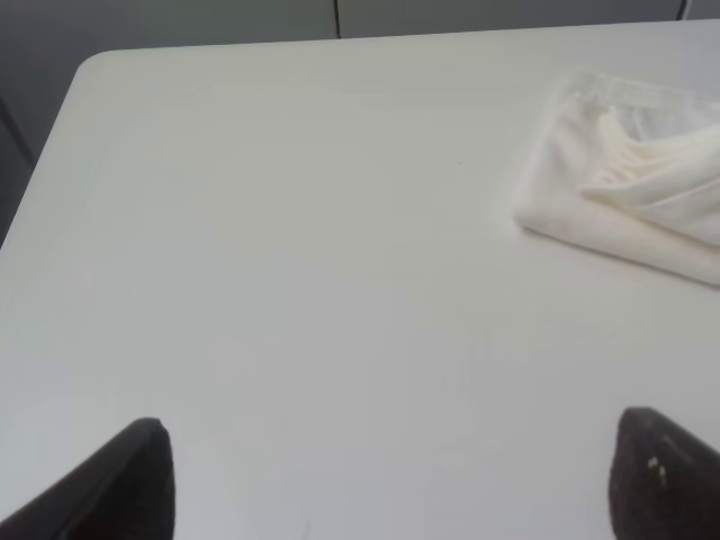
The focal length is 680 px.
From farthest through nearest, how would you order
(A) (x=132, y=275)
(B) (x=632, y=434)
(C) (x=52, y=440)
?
(A) (x=132, y=275)
(C) (x=52, y=440)
(B) (x=632, y=434)

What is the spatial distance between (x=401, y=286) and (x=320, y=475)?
0.14 metres

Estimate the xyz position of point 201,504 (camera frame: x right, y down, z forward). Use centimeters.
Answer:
(-8.6, 13.0, 37.7)

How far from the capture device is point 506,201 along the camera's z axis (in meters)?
0.52

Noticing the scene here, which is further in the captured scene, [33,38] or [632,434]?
[33,38]

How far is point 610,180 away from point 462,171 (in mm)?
109

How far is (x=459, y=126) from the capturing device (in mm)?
579

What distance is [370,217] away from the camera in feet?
1.69

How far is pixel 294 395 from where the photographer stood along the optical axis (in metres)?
0.42

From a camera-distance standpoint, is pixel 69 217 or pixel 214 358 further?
pixel 69 217

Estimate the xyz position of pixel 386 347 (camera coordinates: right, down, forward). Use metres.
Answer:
(0.018, 0.052, 0.439)

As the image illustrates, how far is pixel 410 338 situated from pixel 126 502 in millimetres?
356

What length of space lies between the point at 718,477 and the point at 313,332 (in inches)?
14.58

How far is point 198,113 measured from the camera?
0.61m

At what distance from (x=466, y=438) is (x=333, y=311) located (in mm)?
123

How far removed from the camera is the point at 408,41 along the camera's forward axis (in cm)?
66.6

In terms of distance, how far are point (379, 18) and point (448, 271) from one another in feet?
1.22

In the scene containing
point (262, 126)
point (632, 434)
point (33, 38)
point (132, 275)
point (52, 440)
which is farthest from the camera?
point (33, 38)

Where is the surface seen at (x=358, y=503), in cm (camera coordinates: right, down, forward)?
(0.0, 12.9, 37.4)

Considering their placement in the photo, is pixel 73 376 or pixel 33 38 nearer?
pixel 73 376

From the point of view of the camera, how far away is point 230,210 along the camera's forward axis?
0.53m

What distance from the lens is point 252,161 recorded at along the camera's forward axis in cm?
56.2

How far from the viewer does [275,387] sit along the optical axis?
423 millimetres
